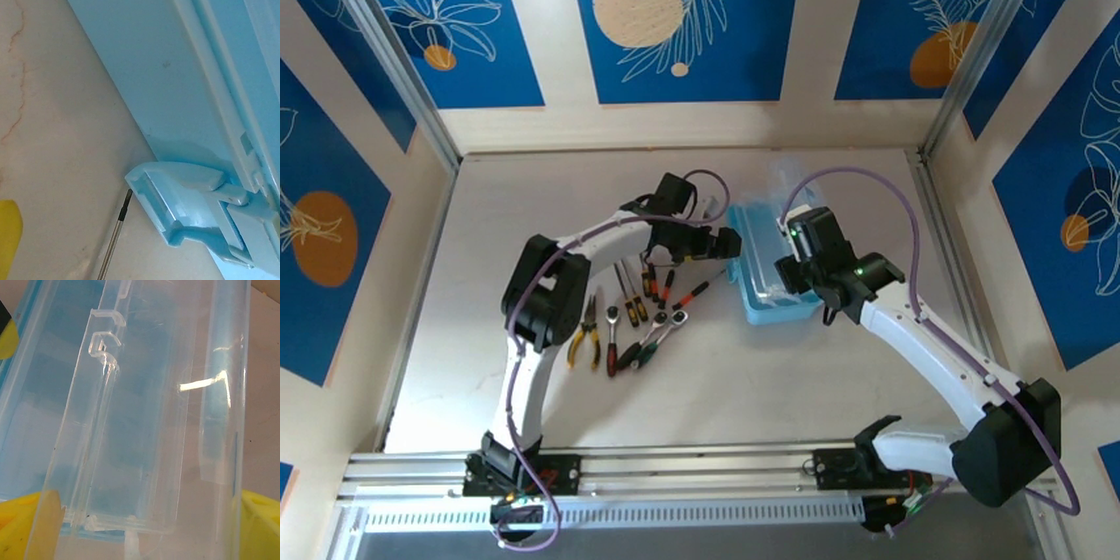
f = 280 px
Q: Tell me which way, left or right, the TCP should go for the thin screwdriver shaft seen at [112, 241]. Format: JSON
A: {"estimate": "left"}
Q: Homework: in the wrist camera image, how far above or below the gripper axis is the thin screwdriver shaft seen at [112, 241], in millimetres? Format: JSON Count up as positive.
A: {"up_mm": -42}
Q: What distance along the pointing axis separates the jaws from the thin screwdriver shaft seen at [112, 241], in millimetres? Format: JSON
A: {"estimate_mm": 23}
